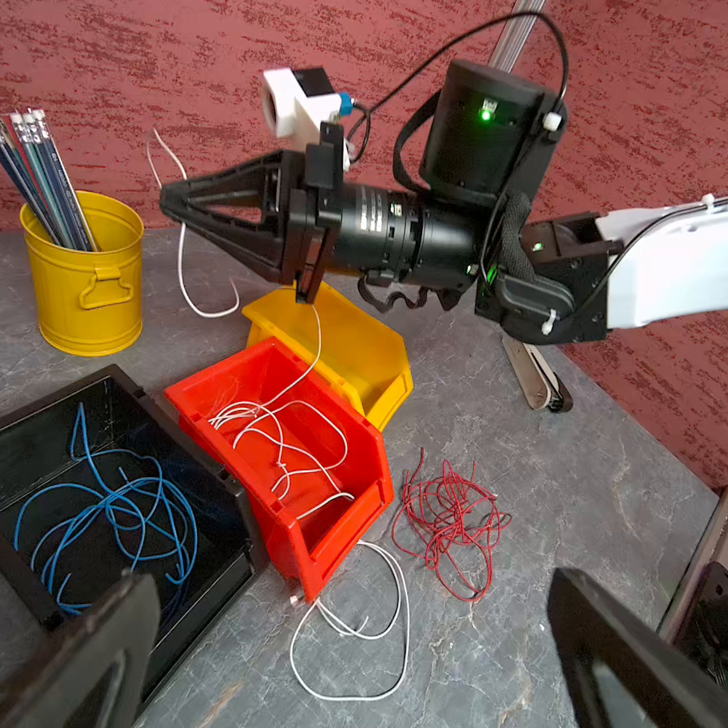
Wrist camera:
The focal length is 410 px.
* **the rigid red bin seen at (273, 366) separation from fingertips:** 0.325 m.
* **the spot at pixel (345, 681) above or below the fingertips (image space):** Below.
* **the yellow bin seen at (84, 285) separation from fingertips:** 0.364 m.
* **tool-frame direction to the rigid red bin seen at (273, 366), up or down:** Down.
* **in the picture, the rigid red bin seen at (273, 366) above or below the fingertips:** Above.
